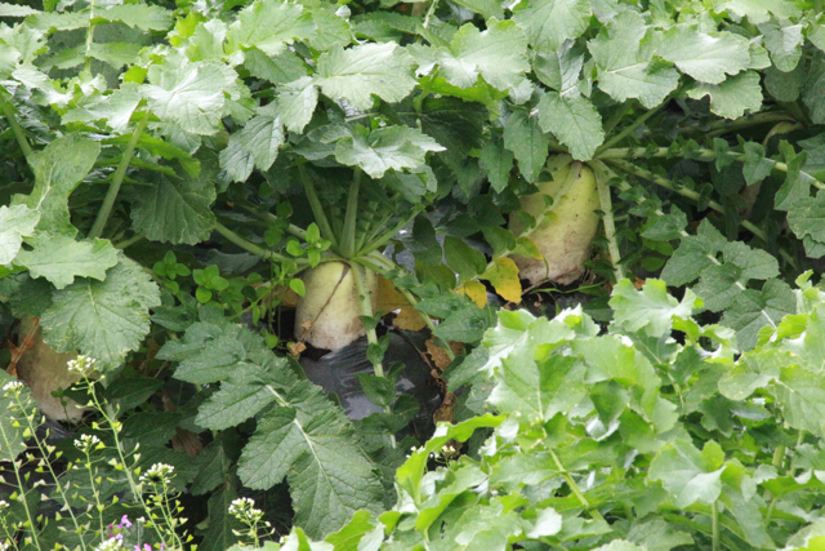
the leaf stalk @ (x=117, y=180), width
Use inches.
0.4
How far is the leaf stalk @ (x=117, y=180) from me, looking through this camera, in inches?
44.1
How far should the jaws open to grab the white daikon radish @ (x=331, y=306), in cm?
7.2
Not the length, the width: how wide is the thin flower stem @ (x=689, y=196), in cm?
1.1
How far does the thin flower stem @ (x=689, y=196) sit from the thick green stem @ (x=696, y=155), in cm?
7.9
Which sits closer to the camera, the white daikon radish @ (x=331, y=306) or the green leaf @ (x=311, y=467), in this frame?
green leaf
